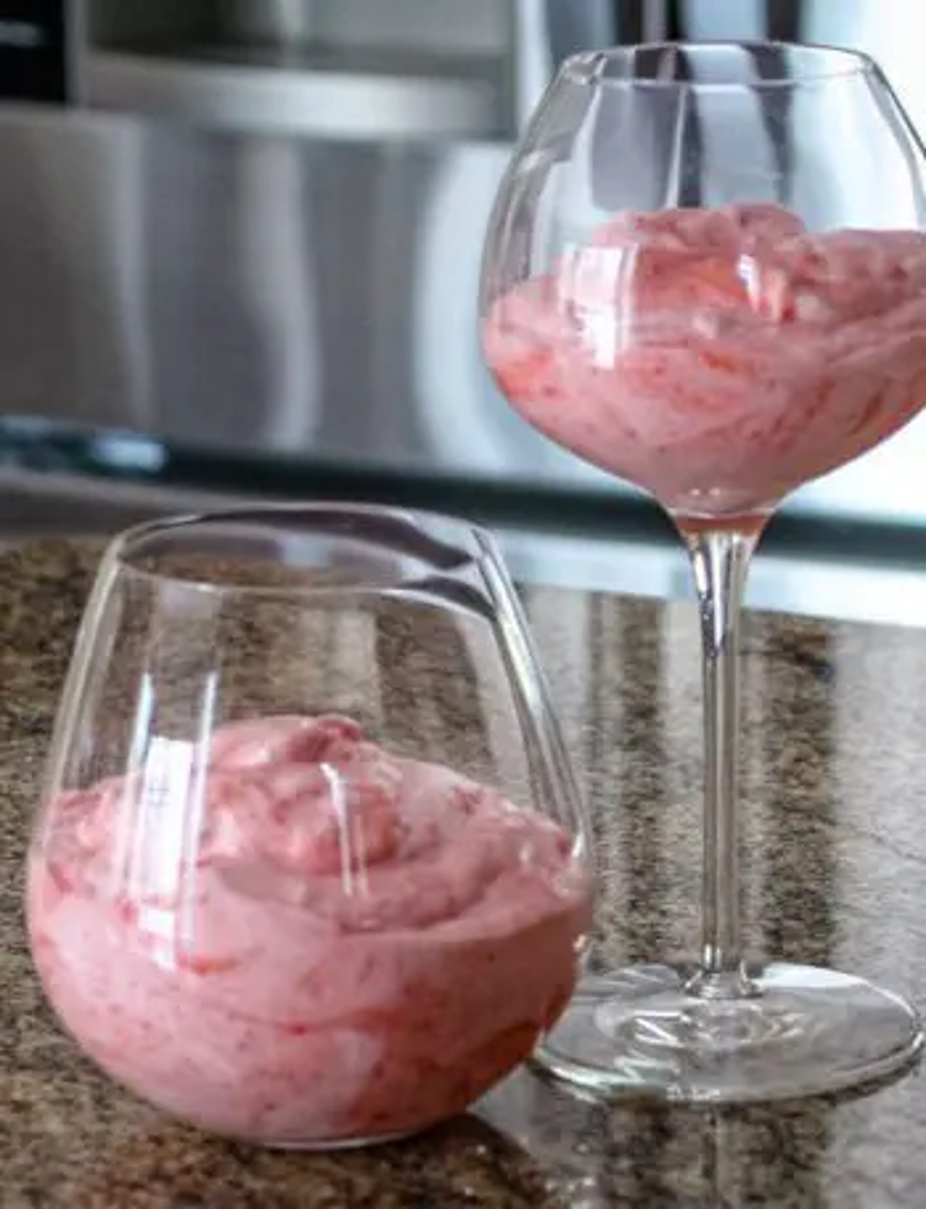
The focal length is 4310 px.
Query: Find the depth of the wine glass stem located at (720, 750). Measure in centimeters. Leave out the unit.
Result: 84.9
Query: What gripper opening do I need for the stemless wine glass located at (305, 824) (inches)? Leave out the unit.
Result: 3.8
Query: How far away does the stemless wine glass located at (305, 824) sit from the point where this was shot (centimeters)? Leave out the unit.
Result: 74.1
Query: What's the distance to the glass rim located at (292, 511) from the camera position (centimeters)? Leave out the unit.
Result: 80.6
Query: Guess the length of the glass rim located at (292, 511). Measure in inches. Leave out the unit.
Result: 2.8
